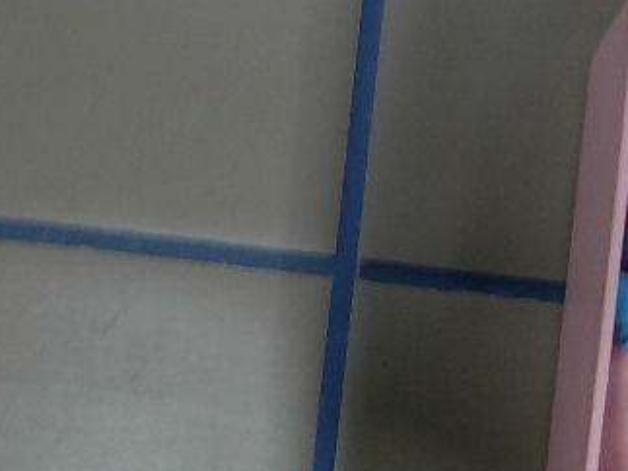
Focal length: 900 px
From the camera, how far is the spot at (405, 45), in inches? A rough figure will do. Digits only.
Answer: 17
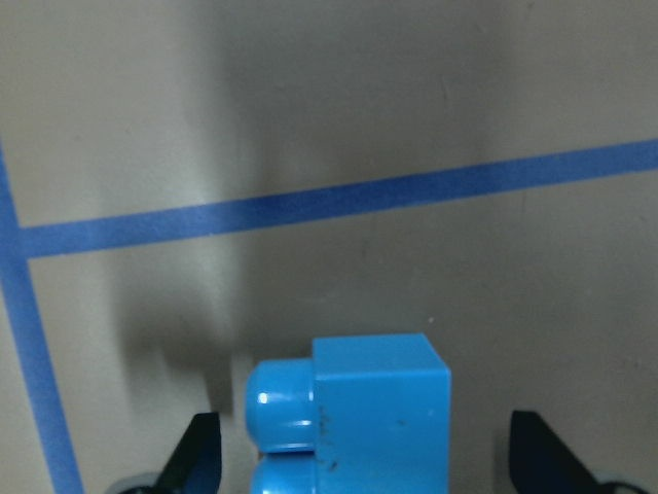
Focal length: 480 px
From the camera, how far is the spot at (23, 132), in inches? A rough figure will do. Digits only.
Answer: 6
